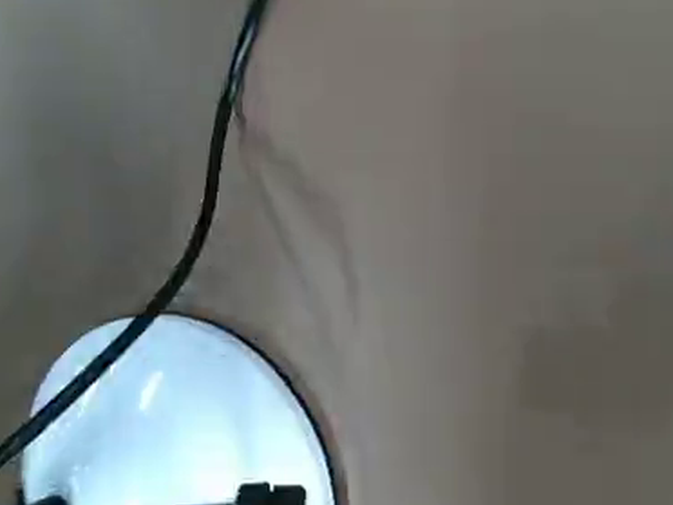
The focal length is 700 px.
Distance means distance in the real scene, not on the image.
distance from point (x=643, y=138) to point (x=395, y=353) is roughly 10.1cm
The 3D distance between point (x=509, y=330) and point (x=558, y=169) comes to 5.2cm.
Point (x=395, y=353) has a depth from the camera of 23.5cm.
Between point (x=344, y=270) and point (x=458, y=167), the distance is 5.2cm.
The camera depth at point (x=207, y=98) is 26.0cm.
The depth of point (x=344, y=270) is 24.1cm.
The estimated depth of point (x=558, y=169) from the camera is 21.5cm.
The range from the camera to point (x=458, y=167) is 22.6cm.
